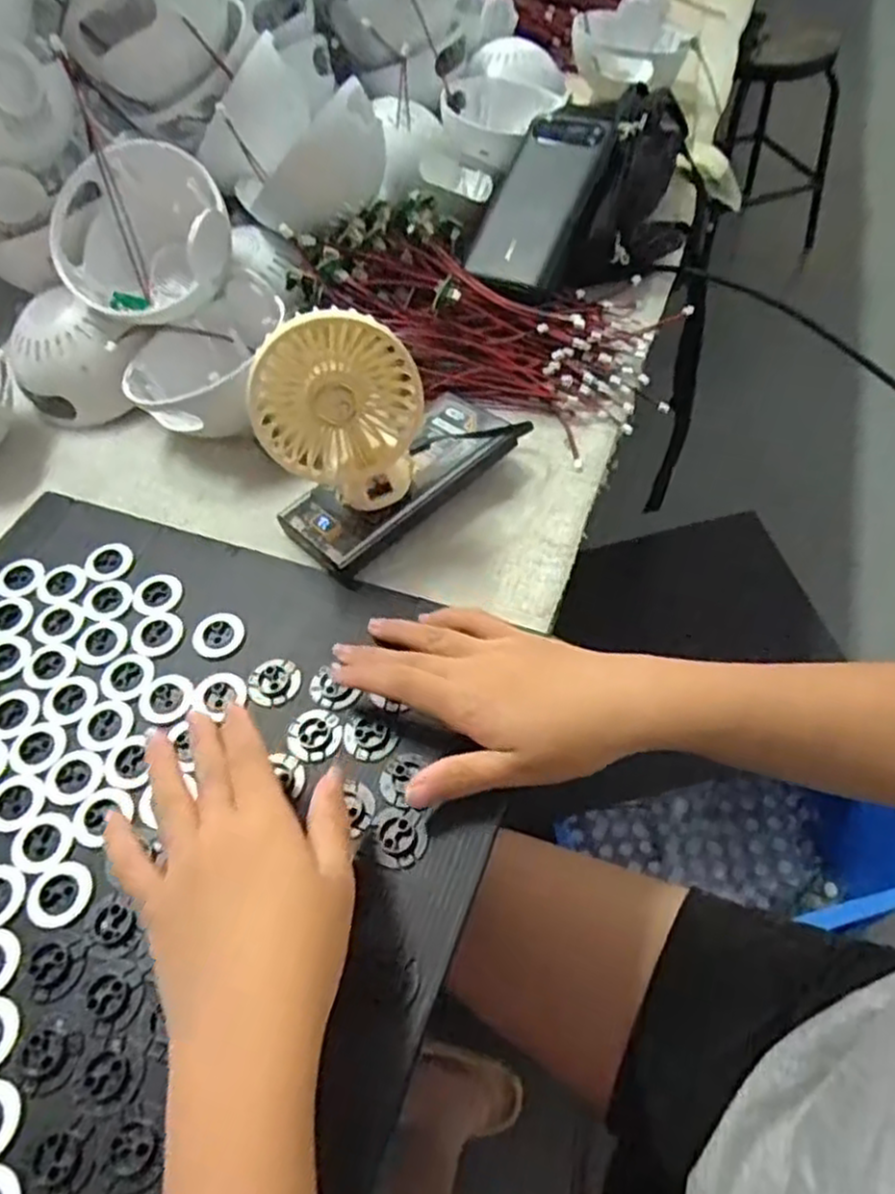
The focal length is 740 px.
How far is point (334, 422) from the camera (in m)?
0.38
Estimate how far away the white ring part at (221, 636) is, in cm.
41.7
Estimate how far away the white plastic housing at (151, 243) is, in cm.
50.1
